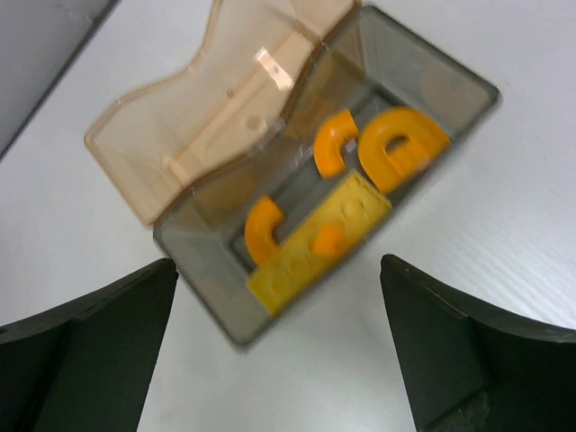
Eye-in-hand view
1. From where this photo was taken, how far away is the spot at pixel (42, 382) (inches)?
2.8
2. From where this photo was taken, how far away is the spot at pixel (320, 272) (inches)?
7.9
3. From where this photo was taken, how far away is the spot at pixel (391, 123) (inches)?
8.3
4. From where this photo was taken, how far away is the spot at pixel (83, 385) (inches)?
3.3
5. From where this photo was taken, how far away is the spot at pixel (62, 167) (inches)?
12.0
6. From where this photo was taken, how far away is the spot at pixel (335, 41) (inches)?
6.8
